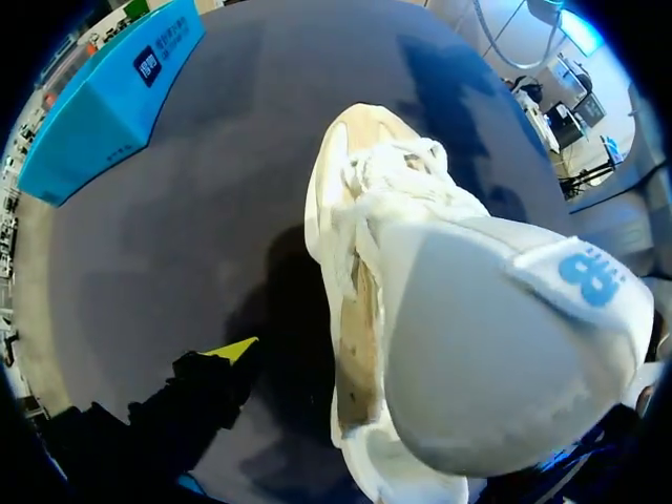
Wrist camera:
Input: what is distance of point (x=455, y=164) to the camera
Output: 20.0 cm
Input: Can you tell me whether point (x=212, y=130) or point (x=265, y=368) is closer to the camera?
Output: Point (x=265, y=368)
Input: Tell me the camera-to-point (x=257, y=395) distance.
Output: 15.2 cm
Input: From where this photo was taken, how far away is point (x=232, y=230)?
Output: 17.1 cm
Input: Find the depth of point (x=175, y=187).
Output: 17.2 cm
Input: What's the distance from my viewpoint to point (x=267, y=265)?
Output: 17.0 cm
